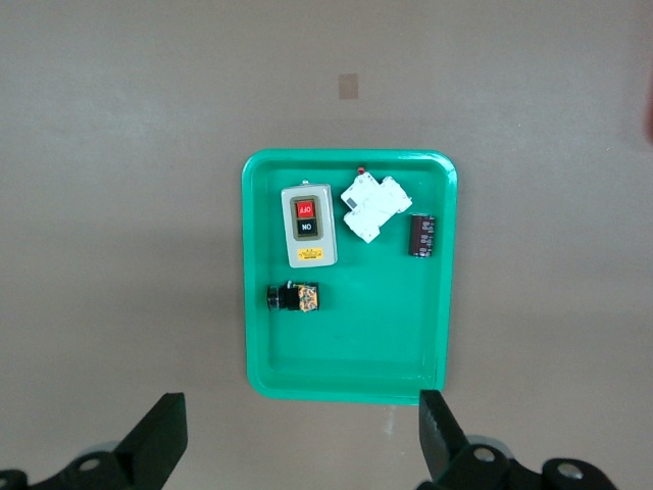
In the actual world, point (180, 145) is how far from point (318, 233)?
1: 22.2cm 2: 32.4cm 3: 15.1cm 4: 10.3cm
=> 1
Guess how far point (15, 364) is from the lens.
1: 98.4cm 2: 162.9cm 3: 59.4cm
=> 3
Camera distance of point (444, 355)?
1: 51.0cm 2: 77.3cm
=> 1
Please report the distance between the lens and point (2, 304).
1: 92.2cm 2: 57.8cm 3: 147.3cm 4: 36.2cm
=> 2
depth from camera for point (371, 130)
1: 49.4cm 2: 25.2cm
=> 1
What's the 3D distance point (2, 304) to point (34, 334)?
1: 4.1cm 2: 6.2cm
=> 2
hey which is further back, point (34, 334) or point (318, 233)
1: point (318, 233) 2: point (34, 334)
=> 2
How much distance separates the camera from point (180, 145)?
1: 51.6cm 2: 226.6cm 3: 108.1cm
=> 1
